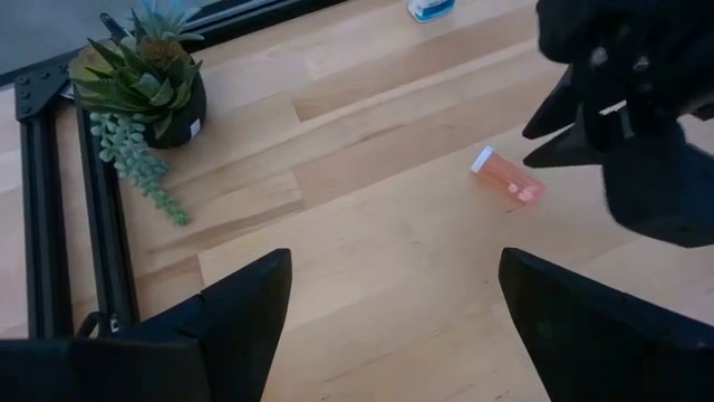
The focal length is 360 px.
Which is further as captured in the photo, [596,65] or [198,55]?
[198,55]

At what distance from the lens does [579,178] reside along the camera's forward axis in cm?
33.4

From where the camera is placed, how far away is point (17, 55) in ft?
1.371

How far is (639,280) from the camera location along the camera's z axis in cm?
29.6

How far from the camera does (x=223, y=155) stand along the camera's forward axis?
1.196 feet

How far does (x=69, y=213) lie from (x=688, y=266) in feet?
1.824

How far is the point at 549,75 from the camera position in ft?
1.251

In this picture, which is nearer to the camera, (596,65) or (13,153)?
(596,65)

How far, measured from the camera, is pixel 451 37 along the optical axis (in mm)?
409

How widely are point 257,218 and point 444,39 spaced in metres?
0.286

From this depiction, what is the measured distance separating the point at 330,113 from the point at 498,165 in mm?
175

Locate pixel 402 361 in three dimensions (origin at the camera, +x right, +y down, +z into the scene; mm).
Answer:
(33, 123, 283)

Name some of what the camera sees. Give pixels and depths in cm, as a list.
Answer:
- bottle (507, 179): 33.5 cm

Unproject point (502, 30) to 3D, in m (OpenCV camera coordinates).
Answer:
(0.162, -0.197, 0.408)

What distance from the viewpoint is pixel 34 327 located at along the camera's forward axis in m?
0.287

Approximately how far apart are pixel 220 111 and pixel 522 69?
32.8 cm

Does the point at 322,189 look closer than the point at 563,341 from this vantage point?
No

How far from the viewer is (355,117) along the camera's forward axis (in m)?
0.374
